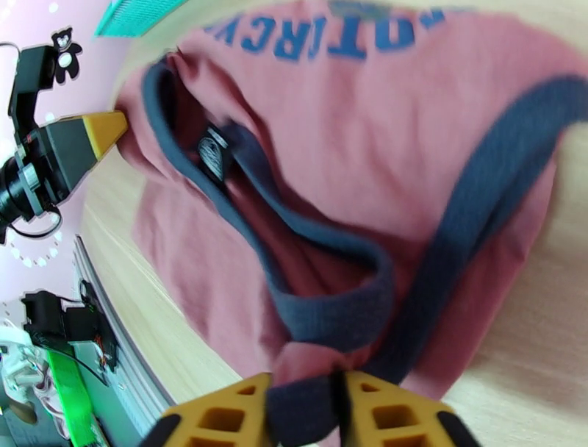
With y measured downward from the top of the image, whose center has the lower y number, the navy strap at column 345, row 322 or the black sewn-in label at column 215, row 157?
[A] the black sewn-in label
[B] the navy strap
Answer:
A
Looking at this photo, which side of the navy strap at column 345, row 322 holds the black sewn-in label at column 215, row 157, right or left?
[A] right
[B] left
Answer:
B
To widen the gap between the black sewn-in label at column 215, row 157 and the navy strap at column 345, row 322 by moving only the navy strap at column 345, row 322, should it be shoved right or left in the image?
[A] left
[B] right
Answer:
B
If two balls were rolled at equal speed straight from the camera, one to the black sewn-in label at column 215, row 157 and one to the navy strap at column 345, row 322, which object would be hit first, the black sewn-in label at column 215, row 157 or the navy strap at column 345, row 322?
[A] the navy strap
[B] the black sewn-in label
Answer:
A
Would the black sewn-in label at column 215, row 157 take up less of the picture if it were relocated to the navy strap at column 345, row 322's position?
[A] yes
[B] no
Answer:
B
